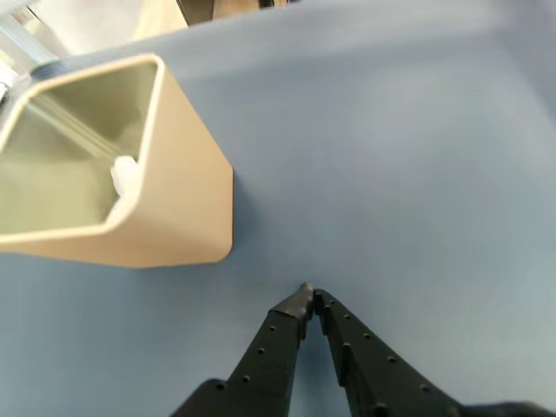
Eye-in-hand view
The scene depth at the spot at (448, 186) is 140 millimeters.
From where the picture was taken, the spot at (407, 259) is about 130 millimeters away.
The estimated distance from the spot at (448, 186) to the spot at (407, 259) is 57 millimeters.
